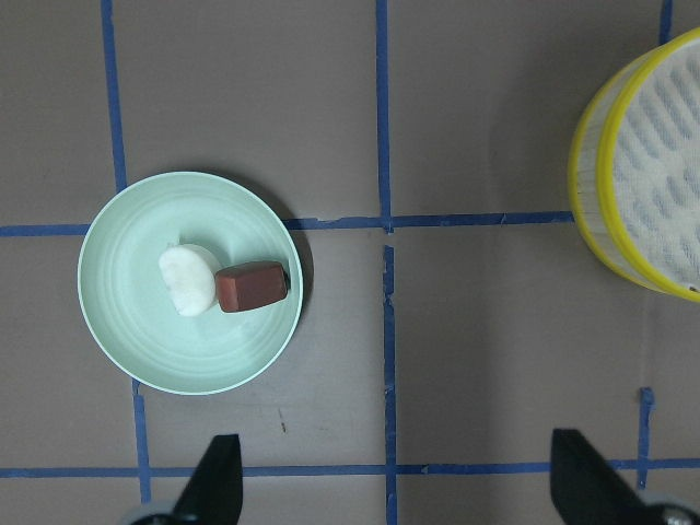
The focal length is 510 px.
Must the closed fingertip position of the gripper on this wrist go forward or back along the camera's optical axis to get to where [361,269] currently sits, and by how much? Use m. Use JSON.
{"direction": "forward", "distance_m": 0.311}

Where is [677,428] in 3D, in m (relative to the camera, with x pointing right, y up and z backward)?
(0.311, -0.157, -0.484)

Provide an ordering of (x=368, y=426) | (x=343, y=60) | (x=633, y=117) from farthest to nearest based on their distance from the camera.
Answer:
(x=368, y=426)
(x=343, y=60)
(x=633, y=117)

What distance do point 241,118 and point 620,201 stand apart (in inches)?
13.02

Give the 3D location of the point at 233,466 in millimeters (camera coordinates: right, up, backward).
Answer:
(-33, -55, -139)

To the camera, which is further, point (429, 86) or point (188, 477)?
point (188, 477)

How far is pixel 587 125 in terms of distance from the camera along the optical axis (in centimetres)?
43.1

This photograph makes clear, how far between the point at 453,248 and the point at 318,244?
0.408 ft

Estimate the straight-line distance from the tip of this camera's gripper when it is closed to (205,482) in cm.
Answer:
6.3

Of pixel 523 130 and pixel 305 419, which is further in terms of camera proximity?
pixel 305 419

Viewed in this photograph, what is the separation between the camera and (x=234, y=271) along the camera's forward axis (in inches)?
16.82

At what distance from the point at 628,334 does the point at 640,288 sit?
0.044m

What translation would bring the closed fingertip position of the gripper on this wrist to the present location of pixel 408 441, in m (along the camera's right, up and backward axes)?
(0.041, -0.114, -0.331)

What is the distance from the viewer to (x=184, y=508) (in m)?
0.112

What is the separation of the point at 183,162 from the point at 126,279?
12.1cm

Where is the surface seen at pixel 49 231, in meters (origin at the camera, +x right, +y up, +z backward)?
(-0.283, 0.031, -0.473)

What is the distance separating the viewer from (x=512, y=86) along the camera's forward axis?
17.66 inches

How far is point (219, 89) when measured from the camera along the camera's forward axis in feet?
1.491

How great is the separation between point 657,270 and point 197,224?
39.1 cm

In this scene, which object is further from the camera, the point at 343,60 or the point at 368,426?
the point at 368,426

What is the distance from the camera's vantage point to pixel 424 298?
1.554 ft

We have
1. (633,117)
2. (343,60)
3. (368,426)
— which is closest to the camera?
(633,117)

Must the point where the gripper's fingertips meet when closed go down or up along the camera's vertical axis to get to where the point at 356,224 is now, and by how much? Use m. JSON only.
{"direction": "up", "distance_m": 0.094}

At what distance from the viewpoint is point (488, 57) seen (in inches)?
17.56

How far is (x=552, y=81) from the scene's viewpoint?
447 mm

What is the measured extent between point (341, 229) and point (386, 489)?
25.9cm

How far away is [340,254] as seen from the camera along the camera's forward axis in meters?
0.470
